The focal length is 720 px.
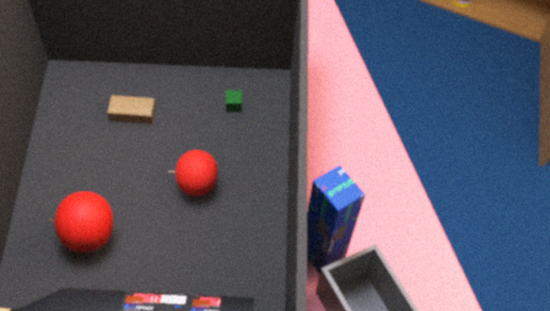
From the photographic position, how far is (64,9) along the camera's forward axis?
40.54 inches

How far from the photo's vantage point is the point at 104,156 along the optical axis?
1.034 metres

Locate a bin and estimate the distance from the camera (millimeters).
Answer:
(370, 306), 931 millimeters

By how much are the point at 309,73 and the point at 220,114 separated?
0.528 feet

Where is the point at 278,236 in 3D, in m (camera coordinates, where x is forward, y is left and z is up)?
(0.978, -0.004, -0.110)

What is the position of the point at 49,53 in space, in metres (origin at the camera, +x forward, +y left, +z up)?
(1.112, 0.350, 0.158)

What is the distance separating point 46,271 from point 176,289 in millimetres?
176

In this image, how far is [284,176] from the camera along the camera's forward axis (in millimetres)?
1030

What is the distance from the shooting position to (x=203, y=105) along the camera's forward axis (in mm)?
1091

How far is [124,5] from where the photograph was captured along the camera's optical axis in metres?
1.022

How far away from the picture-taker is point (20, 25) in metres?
0.986

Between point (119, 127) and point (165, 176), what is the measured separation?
11.1 cm

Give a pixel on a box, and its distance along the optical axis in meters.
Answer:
(332, 216), 0.821 meters

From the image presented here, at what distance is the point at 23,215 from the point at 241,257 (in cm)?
30.7

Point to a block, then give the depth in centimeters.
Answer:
(131, 110), 105.2 centimeters

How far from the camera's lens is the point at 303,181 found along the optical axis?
77.5cm

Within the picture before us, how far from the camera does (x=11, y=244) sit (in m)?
0.953
